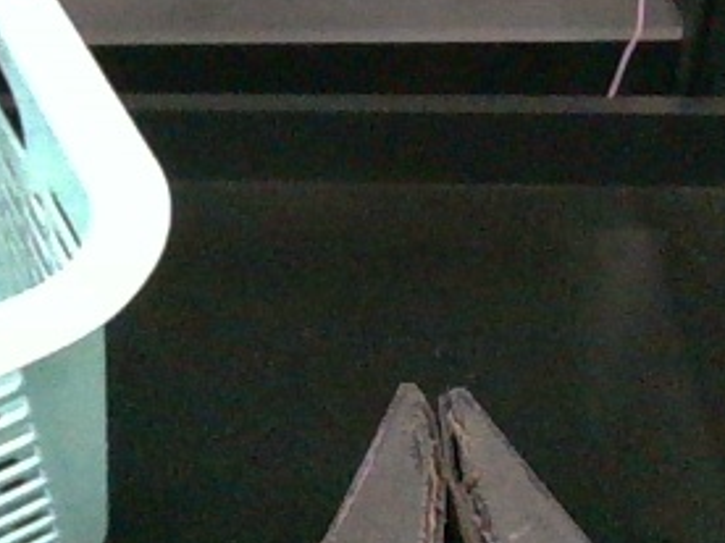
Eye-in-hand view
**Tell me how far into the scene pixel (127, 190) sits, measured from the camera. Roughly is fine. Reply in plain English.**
The camera is separated from pixel (127, 190) by 23 cm.

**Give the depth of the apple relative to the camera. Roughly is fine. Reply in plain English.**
I don't see the apple anywhere in the frame.

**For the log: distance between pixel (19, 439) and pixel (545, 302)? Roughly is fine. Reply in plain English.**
Measured point to point, pixel (19, 439) and pixel (545, 302) are 52 cm apart.

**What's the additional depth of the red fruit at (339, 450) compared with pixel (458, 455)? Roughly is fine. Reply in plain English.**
This image doesn't seem to have a red fruit in it.

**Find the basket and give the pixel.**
(72, 114)

